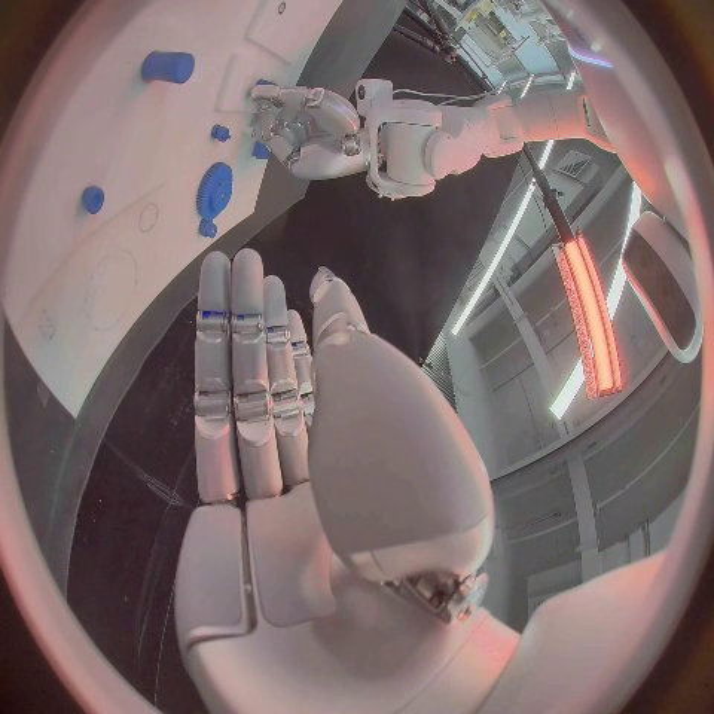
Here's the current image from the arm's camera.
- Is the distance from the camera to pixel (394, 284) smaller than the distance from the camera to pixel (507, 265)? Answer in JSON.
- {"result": true}
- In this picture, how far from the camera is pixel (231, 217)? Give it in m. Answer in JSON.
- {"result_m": 0.271}
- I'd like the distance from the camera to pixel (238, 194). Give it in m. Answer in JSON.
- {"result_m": 0.252}
